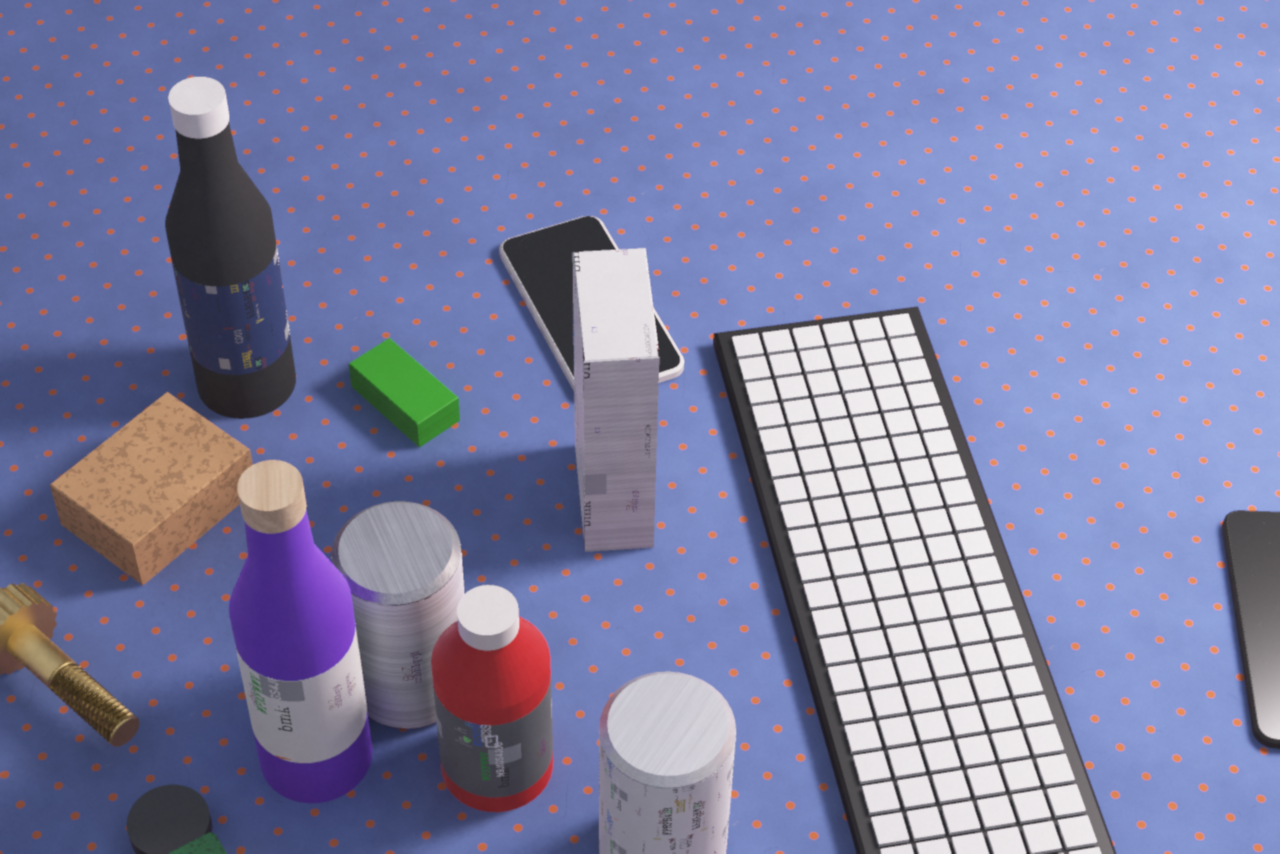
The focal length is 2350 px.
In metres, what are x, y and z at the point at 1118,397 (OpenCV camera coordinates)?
(0.291, -0.018, 1.428)

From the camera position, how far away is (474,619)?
114.3cm

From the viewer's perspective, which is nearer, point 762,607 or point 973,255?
point 762,607

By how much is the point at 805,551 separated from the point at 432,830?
10.47 inches

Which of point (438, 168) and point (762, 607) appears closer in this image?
point (762, 607)

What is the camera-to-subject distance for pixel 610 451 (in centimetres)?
127.9

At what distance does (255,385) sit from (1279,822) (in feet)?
2.06

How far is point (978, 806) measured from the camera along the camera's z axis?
122.4 cm

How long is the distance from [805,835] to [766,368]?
312 mm

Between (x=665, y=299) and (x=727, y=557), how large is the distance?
205 millimetres

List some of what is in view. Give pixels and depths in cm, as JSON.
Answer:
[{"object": "bottle", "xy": [226, 263], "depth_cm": 130.7}, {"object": "bolt", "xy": [54, 665], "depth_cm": 125.1}]

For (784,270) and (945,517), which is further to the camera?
(784,270)

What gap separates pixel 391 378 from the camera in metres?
1.40

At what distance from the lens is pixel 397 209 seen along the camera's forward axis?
5.000ft

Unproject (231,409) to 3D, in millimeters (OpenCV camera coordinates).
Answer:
(-244, -10, 1402)

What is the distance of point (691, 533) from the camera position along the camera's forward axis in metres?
1.36

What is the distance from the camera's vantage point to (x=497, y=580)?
1.33 meters

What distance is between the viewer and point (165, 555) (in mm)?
1329
